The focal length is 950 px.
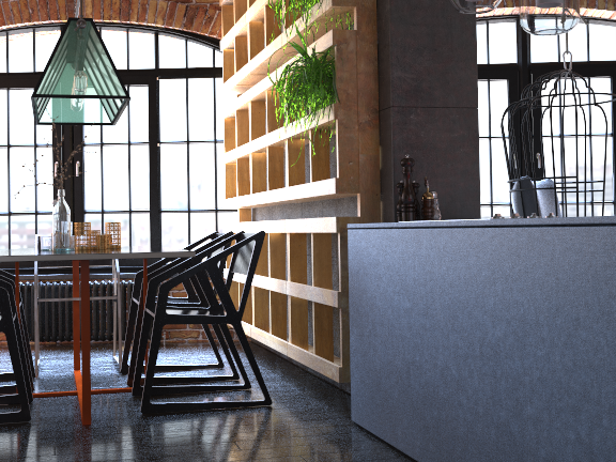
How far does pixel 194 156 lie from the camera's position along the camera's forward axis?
146ft

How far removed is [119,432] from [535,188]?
8.95ft

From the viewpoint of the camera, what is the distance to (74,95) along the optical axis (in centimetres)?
447

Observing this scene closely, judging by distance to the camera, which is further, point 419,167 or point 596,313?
point 419,167

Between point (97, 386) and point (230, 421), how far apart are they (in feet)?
4.16

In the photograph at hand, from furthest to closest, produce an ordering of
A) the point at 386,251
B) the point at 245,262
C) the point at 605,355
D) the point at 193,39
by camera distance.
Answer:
the point at 193,39, the point at 245,262, the point at 386,251, the point at 605,355

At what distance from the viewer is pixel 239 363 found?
4.90m

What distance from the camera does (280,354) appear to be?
6.13 m

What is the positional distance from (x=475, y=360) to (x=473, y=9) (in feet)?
5.27

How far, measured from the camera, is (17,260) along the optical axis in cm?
388

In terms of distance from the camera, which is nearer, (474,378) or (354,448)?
(474,378)

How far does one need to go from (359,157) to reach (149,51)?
41.3 m

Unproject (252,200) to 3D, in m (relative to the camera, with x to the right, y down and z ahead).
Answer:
(-0.34, -0.19, 5.85)

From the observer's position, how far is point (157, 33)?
7162 millimetres

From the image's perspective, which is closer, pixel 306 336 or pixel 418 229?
pixel 418 229

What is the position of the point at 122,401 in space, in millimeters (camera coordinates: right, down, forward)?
(-903, 829, 4629)

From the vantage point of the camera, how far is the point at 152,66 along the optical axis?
4403 cm

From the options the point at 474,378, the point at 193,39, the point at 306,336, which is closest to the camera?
the point at 474,378

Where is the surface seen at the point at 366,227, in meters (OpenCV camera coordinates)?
(0.23, -0.02, 3.77)

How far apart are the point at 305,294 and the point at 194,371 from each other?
121cm

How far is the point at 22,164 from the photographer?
4256 cm

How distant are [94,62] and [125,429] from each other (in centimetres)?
173

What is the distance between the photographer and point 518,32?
7.22 meters
